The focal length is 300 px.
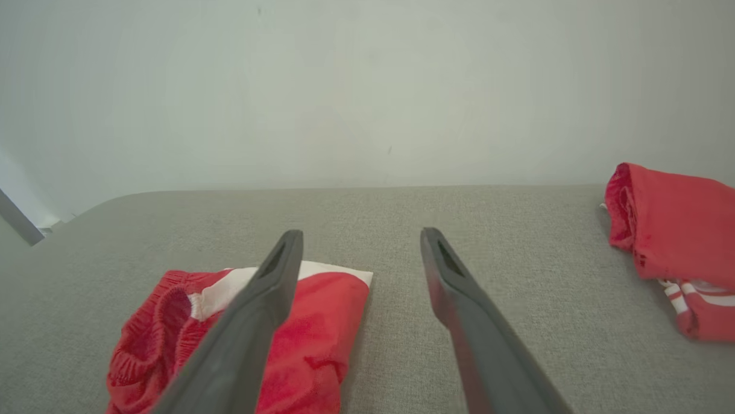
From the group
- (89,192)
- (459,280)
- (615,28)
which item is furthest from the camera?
(89,192)

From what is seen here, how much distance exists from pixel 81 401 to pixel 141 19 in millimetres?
615

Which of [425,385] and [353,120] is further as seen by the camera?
[353,120]

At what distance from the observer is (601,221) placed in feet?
0.957

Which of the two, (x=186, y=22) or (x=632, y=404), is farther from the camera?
(x=186, y=22)

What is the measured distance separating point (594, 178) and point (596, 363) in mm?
419

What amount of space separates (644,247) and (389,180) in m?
0.413

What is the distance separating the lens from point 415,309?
232 mm

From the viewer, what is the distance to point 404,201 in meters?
0.385

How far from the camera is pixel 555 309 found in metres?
0.214

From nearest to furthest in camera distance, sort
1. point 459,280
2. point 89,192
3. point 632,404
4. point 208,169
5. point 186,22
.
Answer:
point 459,280
point 632,404
point 186,22
point 208,169
point 89,192

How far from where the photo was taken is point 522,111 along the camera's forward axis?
46.9 cm

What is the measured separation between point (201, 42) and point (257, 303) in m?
0.615

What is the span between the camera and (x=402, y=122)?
0.522 m

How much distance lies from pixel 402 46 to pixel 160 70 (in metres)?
0.467

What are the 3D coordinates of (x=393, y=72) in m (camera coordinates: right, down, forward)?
(0.042, -0.215, 0.485)

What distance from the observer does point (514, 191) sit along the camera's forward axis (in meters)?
0.373

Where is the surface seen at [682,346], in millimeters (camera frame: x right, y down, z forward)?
(214, 93, 176)

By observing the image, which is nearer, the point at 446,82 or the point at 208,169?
the point at 446,82

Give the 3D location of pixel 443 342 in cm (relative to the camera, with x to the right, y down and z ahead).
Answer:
(5.6, 9.9, 20.5)

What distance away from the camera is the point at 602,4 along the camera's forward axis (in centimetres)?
38.1

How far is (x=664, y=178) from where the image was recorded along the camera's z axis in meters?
0.262

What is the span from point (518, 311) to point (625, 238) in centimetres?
13.6
